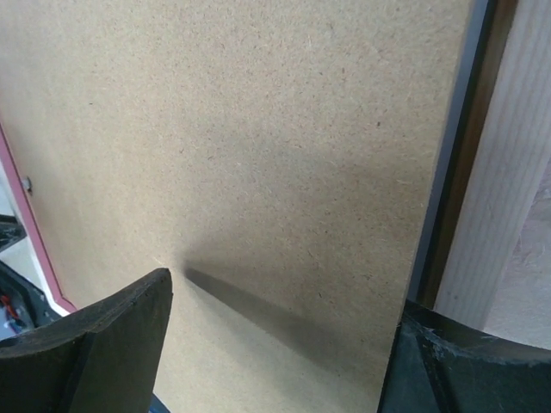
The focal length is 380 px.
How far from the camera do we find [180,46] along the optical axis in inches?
4.44

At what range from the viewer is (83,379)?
0.234 ft

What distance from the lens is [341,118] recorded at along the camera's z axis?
0.287ft

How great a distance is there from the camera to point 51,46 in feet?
0.552

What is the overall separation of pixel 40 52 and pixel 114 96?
67 mm

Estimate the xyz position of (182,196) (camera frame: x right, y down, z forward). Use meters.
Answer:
(-0.035, -0.004, 0.141)

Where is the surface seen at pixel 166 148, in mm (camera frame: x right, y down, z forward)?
(-40, -21, 137)

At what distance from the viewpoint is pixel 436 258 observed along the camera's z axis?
123mm

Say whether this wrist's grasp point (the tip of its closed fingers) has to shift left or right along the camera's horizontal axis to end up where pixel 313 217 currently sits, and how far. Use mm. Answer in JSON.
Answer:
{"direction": "right", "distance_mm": 19}

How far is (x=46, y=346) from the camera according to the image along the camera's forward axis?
6.5 centimetres

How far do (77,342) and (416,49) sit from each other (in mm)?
87

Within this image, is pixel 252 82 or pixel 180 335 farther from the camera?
pixel 180 335

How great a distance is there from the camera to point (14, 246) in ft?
1.302

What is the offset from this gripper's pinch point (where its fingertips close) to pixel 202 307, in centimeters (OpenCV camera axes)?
(-2.4, 1.6, 1.5)

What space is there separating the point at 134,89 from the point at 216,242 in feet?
0.210

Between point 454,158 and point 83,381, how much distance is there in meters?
0.108

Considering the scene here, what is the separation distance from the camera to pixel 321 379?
0.418ft

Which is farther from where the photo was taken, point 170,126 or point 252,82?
point 170,126

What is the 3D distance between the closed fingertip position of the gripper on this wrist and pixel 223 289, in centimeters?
1.3

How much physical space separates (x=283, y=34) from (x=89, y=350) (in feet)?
0.270

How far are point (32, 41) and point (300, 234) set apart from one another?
17.1 centimetres

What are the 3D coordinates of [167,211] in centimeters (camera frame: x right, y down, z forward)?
(-4.5, 0.2, 15.3)

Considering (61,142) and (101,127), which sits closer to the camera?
(101,127)

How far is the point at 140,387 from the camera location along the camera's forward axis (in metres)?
0.107

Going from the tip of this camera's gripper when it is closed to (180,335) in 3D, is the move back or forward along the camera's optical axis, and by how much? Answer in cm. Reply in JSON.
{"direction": "forward", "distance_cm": 4.3}

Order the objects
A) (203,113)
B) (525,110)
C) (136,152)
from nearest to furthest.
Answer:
(525,110), (203,113), (136,152)

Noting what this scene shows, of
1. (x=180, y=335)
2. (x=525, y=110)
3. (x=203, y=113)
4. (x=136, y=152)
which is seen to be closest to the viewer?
(x=525, y=110)
